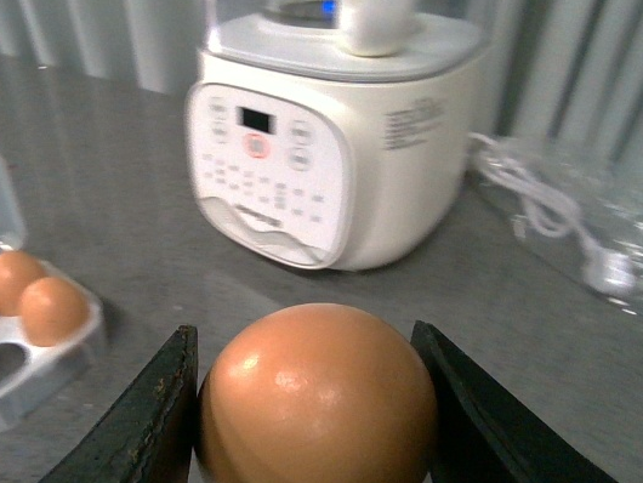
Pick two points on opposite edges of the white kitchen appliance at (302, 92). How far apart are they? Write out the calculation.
Real size ≈ 20.4 cm
Endpoints: (196, 83), (474, 108)
Size in the image = √((474 − 196)² + (108 − 83)²) = 279 px
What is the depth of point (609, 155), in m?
0.44
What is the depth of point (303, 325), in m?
0.09
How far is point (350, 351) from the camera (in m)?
0.08
